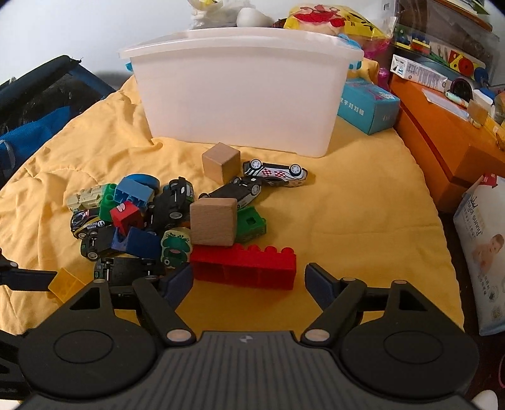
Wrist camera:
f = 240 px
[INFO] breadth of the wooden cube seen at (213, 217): 0.03 m
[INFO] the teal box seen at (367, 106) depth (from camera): 0.31 m
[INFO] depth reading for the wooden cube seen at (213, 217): 0.16 m
